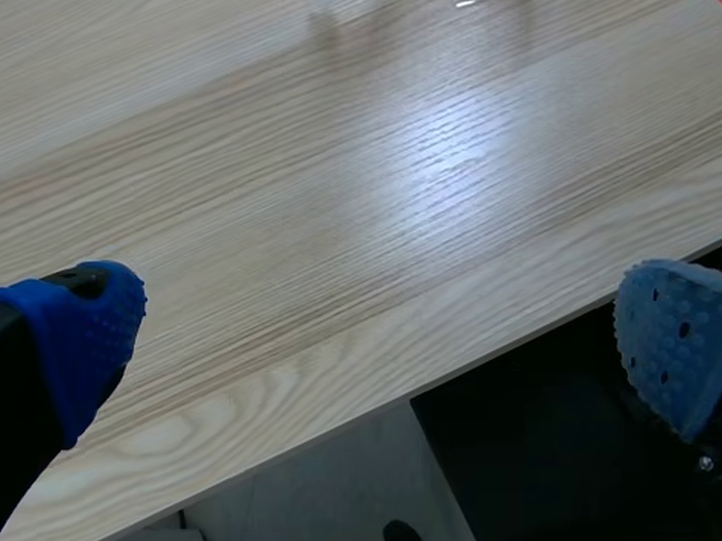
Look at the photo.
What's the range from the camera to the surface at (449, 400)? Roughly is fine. Roughly 47 centimetres.
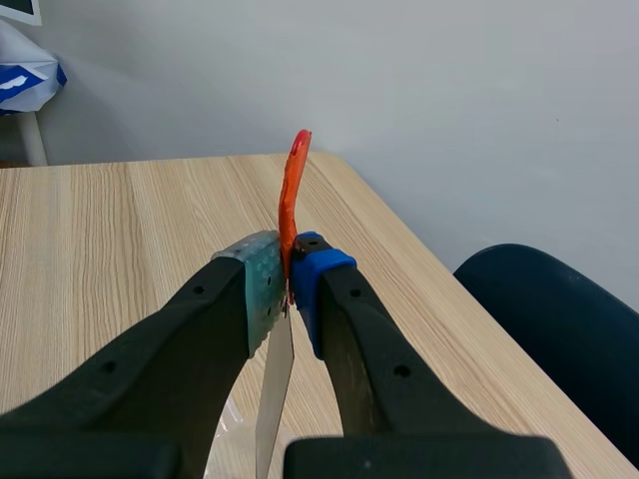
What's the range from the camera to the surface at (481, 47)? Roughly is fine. Roughly 64 centimetres.
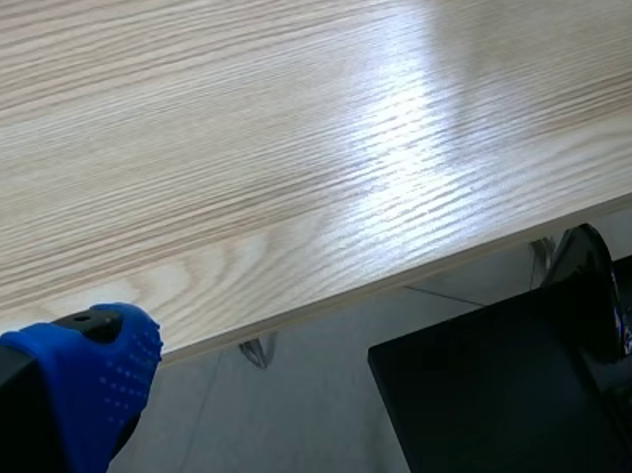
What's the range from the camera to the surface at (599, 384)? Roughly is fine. Roughly 43 centimetres.
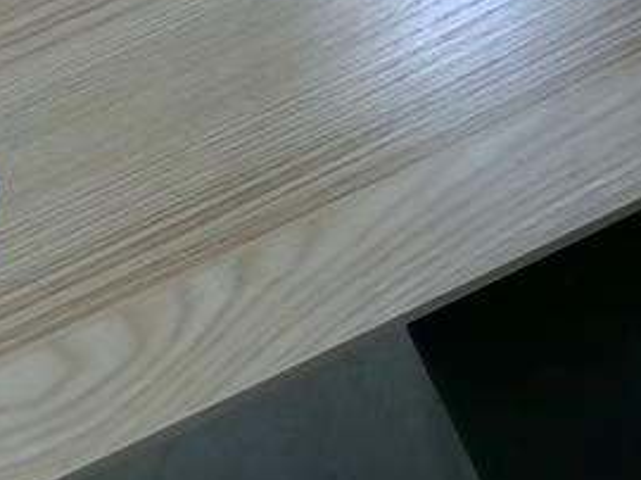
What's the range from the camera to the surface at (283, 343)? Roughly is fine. Roughly 25 centimetres.
